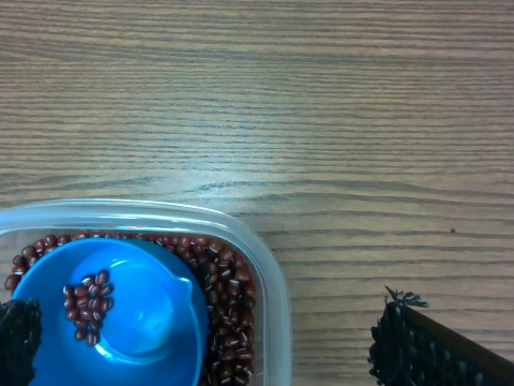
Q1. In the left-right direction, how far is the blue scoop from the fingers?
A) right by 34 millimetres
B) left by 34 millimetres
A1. B

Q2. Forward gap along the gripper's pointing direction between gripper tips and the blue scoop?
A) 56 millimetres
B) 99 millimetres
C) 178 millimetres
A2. A

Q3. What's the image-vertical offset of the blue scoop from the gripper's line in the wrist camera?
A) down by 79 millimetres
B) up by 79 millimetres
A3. A

